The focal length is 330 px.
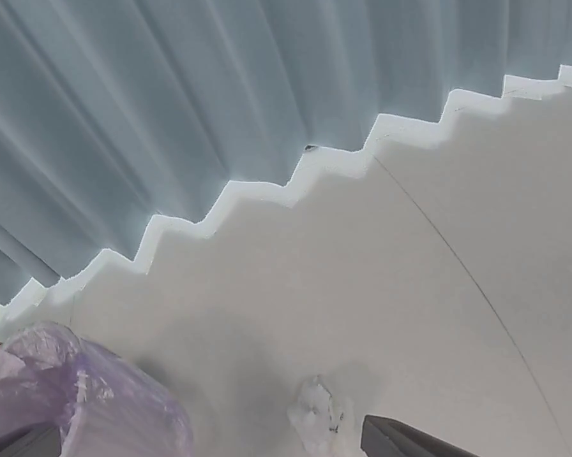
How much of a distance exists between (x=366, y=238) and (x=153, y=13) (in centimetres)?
54.6

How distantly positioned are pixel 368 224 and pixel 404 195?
0.334 ft

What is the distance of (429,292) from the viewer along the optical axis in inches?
19.97

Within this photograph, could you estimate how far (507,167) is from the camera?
2.065 ft

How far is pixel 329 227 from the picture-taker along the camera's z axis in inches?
25.54

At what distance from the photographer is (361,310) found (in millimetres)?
518

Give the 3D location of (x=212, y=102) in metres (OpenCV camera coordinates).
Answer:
(-0.133, -0.244, 0.608)

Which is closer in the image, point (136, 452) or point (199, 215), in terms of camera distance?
point (136, 452)

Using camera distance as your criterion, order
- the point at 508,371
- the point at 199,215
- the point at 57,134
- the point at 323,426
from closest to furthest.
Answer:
the point at 323,426 < the point at 508,371 < the point at 57,134 < the point at 199,215

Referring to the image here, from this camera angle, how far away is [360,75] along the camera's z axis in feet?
2.082

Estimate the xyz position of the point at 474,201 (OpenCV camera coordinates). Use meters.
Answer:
(0.357, -0.055, 0.599)

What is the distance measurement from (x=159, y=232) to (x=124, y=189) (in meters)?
0.144

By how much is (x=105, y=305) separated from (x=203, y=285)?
257 mm

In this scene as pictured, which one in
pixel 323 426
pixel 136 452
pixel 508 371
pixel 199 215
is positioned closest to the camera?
pixel 136 452

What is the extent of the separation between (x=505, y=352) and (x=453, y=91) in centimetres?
69.9

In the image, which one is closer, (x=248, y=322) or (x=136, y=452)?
(x=136, y=452)

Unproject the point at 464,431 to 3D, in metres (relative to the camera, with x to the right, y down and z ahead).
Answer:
(0.243, 0.250, 0.363)

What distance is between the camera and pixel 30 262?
634 millimetres

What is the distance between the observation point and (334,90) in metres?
0.633

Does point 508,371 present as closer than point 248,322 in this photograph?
Yes

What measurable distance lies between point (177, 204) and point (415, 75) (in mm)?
579

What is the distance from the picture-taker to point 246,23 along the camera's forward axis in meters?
0.520

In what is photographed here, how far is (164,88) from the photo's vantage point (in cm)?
57.7
